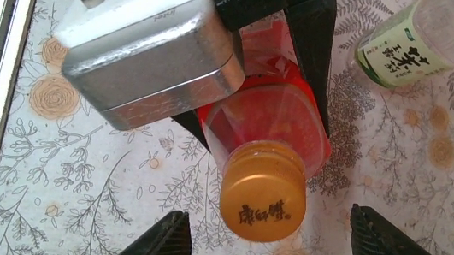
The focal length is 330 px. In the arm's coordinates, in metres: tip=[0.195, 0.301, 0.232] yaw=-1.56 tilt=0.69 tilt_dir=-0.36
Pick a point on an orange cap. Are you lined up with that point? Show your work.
Orange cap: pixel (262, 204)
Where the gripper would land if lowered straight down: (258, 217)
Offset right in the image ≈ 0.001 m
Offset up in the image ≈ 0.005 m
Image right, in the arm's axes = (cos(yaw), sin(yaw)) = (cos(-1.56), sin(-1.56)) = (0.011, -1.000)
Image up, in the arm's axes = (-sin(yaw), cos(yaw)) = (1.000, 0.011)
Move = offset right × image right + offset up × image up = 0.001 × (0.011, -1.000) + 0.005 × (1.000, 0.011) = (0.005, -0.001) m
New position = tip + move = (0.195, 0.301) + (0.005, -0.001) = (0.200, 0.300) m
Length of the move = √(0.005² + (-0.001)²) = 0.005 m
Lined up (within 0.02 m)? 0.005 < 0.02, so yes
